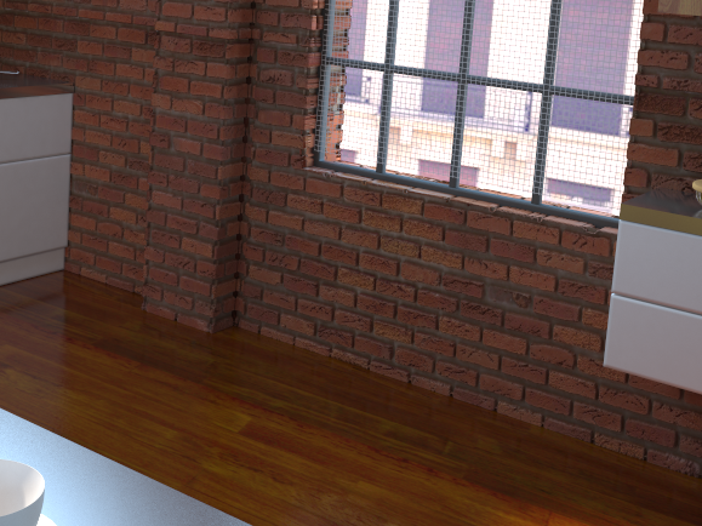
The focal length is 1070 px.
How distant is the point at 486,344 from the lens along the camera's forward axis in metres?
3.74

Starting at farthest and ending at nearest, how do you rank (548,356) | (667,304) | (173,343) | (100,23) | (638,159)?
(100,23) → (173,343) → (548,356) → (638,159) → (667,304)

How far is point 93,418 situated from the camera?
3447 mm

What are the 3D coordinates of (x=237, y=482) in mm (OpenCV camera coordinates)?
(-326, 616, 3138)

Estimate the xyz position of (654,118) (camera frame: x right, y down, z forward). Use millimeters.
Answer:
(922, -442, 3270)

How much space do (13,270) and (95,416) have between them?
1.41 m

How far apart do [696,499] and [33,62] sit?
327 cm

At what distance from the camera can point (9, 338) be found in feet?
13.2

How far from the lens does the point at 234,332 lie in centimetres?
429

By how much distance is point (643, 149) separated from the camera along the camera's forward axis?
3299mm

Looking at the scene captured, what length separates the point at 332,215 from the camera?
3.99 metres

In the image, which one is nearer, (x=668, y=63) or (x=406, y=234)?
(x=668, y=63)

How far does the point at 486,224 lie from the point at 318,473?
3.31 feet

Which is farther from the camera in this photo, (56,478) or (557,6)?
(557,6)

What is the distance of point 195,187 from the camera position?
4.16 meters

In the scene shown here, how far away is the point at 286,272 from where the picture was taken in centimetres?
418

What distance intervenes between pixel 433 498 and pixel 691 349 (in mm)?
826

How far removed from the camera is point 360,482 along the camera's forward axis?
3.21 meters

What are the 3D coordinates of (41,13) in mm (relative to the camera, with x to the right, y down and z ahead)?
(-1407, -1124, 4689)

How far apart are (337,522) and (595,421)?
103 cm

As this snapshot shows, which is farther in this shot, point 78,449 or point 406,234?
point 406,234

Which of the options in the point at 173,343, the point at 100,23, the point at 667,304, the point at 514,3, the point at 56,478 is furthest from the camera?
the point at 514,3

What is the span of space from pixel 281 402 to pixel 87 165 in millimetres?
1633
